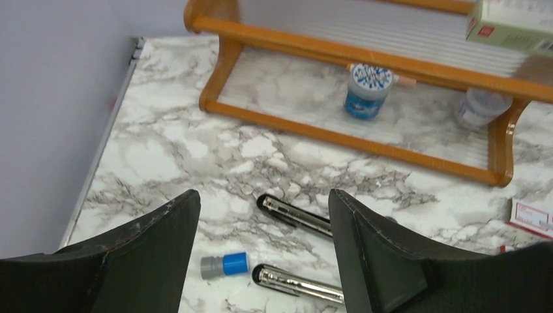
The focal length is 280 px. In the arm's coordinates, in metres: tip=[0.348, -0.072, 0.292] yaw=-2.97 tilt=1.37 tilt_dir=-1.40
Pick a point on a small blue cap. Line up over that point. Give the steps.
Small blue cap: pixel (235, 261)
Going straight down, the gripper lands at: (275, 266)
Offset right in the picture ~ -0.053 m
Offset up in the picture ~ 0.006 m
Picture right, in the arm's axes = (cos(yaw), sin(yaw)) = (cos(-2.97), sin(-2.97)) = (-0.985, -0.171)
Picture up, in the arm's axes = (-sin(yaw), cos(yaw)) = (0.171, -0.985)
Move = offset right * picture right + offset up * picture up = -0.053 * (-0.985, -0.171) + 0.006 * (0.171, -0.985) = (0.053, 0.003) m
New position = tip + move = (0.348, -0.072) + (0.053, 0.003) = (0.401, -0.069) m
Length of the move = sqrt(0.053**2 + 0.003**2) = 0.053 m
Lined up already (within 0.02 m)? 0.053 >= 0.02, so no
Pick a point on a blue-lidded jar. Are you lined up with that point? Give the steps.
Blue-lidded jar: pixel (371, 78)
Going straight down, the gripper lands at: (275, 266)
Offset right in the picture ~ 0.146 m
Offset up in the picture ~ 0.251 m
Picture right, in the arm's axes = (cos(yaw), sin(yaw)) = (cos(-2.97), sin(-2.97)) = (-0.985, -0.171)
Picture up, in the arm's axes = (-sin(yaw), cos(yaw)) = (0.171, -0.985)
Move = offset right * picture right + offset up * picture up = 0.146 * (-0.985, -0.171) + 0.251 * (0.171, -0.985) = (-0.101, -0.272) m
New position = tip + move = (0.348, -0.072) + (-0.101, -0.272) = (0.247, -0.344) m
Length of the move = sqrt((-0.101)**2 + (-0.272)**2) = 0.290 m
Lined up (within 0.02 m)? 0.290 >= 0.02, so no
